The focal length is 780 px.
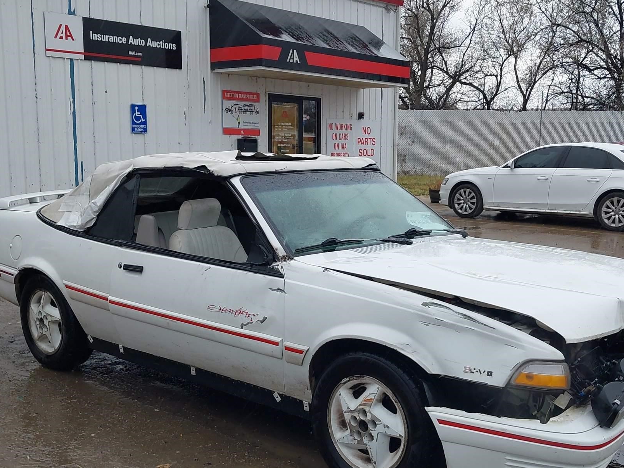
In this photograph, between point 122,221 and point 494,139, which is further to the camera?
point 494,139

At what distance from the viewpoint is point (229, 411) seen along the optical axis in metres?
4.75

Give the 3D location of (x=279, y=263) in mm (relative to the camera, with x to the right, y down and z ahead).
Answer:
(-164, 149, 3975)

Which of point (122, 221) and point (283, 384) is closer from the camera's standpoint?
point (283, 384)

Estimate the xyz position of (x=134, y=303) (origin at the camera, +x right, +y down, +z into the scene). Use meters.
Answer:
(-1.05, 0.41, 4.68)

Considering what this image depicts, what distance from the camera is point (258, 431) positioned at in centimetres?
442

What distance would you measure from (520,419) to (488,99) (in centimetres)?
4251

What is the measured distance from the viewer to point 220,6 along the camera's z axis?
1481 cm

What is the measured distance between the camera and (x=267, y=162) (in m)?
4.77

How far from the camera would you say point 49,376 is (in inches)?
215

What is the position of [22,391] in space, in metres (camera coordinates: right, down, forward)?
(-1.90, 1.03, 5.14)

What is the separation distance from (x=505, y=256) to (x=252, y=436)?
1714mm

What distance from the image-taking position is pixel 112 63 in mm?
13569

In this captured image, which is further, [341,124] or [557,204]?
[341,124]

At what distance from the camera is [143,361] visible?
4832mm

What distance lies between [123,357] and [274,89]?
39.4ft

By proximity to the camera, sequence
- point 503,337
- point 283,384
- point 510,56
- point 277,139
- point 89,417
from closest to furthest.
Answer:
point 503,337
point 283,384
point 89,417
point 277,139
point 510,56

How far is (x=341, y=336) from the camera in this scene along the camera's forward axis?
3550mm

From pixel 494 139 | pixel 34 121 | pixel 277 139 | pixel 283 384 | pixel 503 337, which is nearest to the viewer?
pixel 503 337

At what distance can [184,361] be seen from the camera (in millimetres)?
4497

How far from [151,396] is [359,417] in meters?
1.98

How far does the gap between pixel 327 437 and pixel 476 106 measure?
42.1 metres

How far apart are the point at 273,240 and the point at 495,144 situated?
84.8ft
